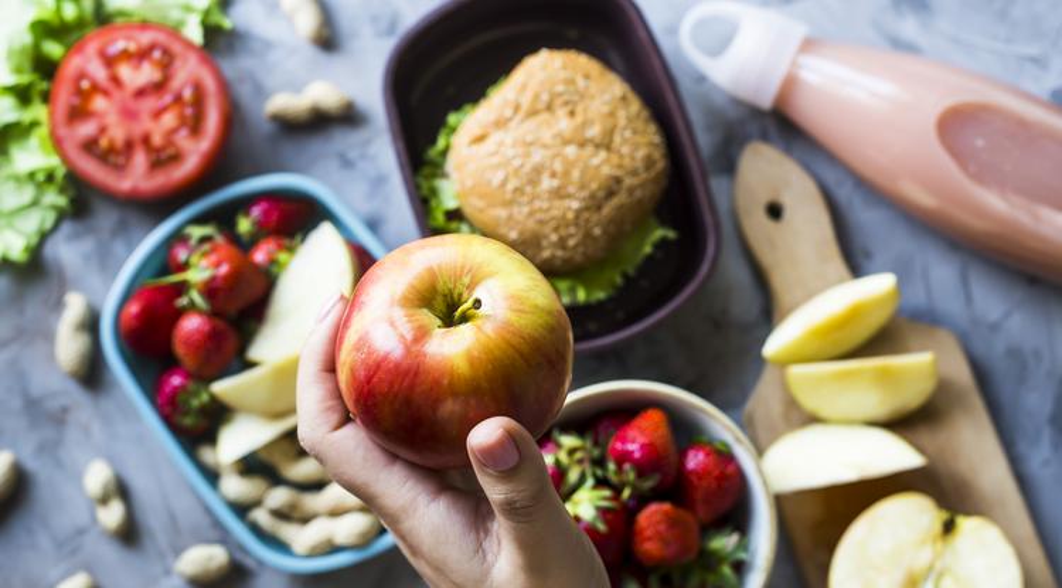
the sliced tomato located at (138, 111) distance from viewpoint: 729 millimeters
the apple slice located at (836, 456) grip opening: 26 millimeters
the apple slice located at (836, 456) length estimate: 66 millimeters
the sandwich located at (555, 172) width estimate: 109 millimeters
the red and yellow apple located at (452, 347) width across: 75 millimeters
the blue plastic container located at (150, 369) physical width: 134 millimeters
